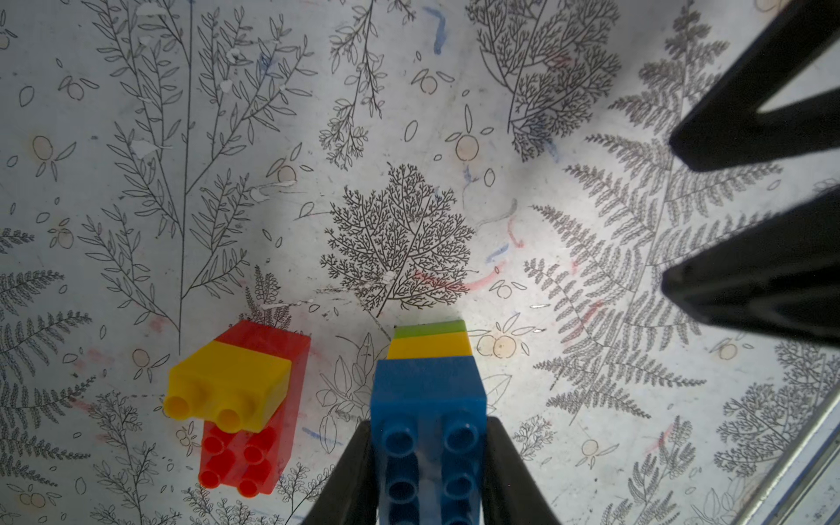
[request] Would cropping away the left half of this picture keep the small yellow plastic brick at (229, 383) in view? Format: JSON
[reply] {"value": "no"}
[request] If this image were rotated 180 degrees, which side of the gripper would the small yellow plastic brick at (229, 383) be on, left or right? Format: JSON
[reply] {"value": "right"}
